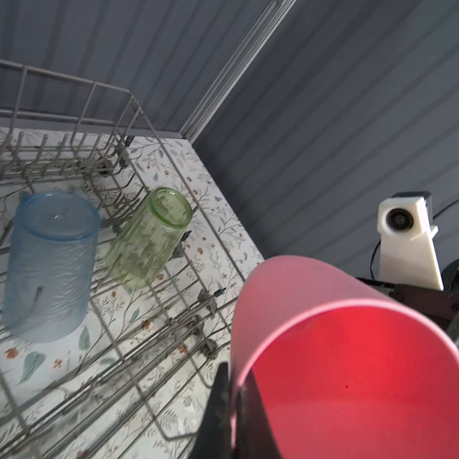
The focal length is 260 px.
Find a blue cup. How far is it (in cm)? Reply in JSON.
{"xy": [50, 266], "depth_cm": 23.1}
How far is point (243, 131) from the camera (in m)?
0.746
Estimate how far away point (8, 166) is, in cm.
39.2
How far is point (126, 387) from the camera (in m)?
0.355
